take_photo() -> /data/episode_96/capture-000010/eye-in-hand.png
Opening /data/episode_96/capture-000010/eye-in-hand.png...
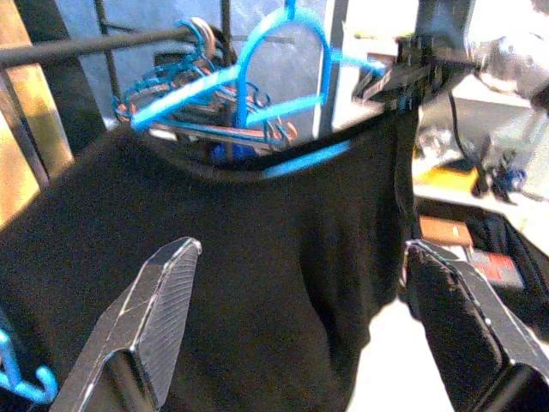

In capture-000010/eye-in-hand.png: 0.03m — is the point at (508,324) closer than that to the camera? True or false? False
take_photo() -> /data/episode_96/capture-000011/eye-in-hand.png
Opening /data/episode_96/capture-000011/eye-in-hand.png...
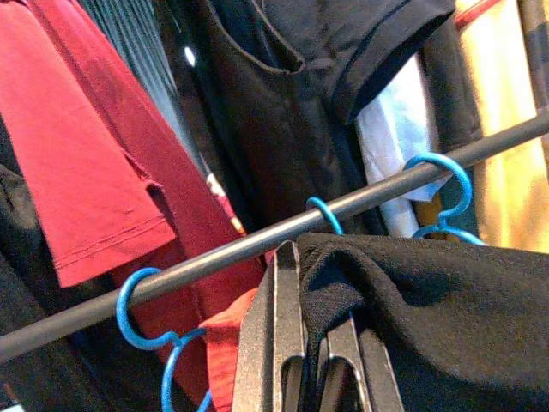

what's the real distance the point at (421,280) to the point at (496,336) ~0.018m
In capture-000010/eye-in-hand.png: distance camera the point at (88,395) ~0.061m
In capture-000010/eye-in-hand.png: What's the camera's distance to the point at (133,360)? ~0.066m
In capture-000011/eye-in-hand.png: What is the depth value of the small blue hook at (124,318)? ~0.210m
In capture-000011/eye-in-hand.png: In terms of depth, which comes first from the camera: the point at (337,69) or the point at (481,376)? The point at (481,376)
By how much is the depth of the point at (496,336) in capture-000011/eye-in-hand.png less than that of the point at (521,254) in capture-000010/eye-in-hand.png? 0.863m
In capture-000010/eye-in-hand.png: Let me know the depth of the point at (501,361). ~0.065m
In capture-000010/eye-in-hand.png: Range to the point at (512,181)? ~1.041m
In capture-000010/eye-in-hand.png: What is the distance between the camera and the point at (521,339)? ~0.067m
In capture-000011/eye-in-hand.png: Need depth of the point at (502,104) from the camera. ~0.306m
